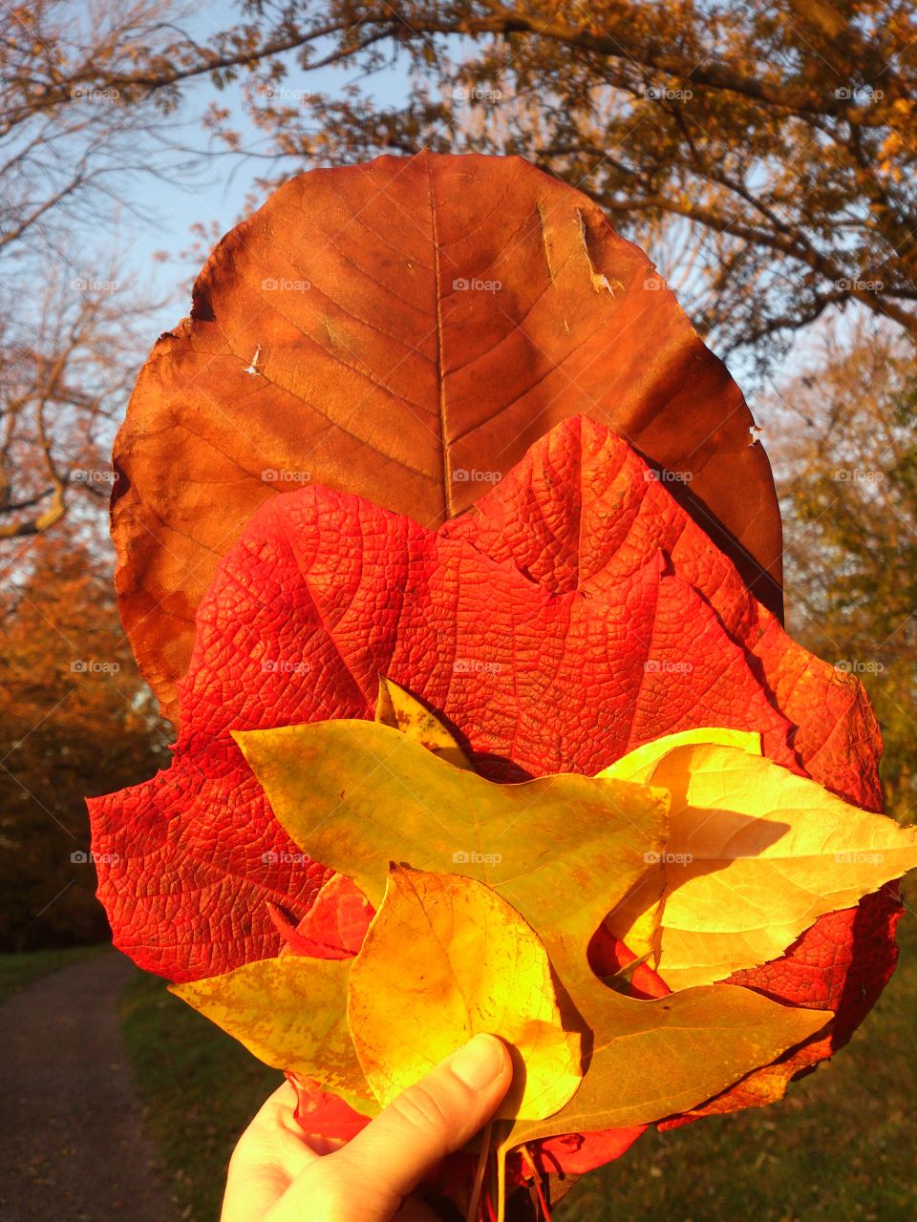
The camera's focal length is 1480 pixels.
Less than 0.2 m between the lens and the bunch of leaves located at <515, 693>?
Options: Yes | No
No

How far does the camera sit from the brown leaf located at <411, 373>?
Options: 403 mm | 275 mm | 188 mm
403 mm

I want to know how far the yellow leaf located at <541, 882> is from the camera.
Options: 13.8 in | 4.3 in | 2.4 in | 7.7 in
13.8 in

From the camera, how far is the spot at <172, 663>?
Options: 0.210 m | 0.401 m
0.401 m

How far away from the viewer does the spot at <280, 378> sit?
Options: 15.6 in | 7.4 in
15.6 in

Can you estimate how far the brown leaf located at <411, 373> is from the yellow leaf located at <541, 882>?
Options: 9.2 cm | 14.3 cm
14.3 cm

